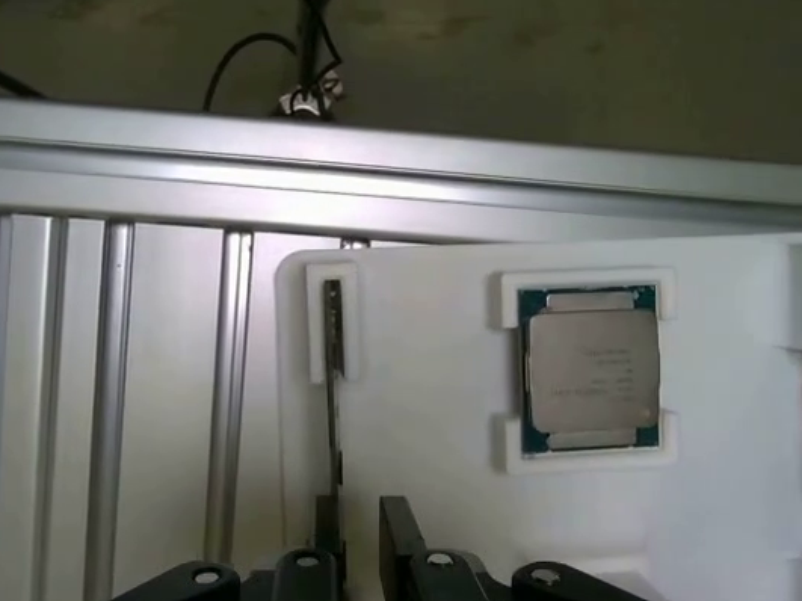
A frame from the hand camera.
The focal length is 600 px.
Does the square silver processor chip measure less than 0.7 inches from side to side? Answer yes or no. no
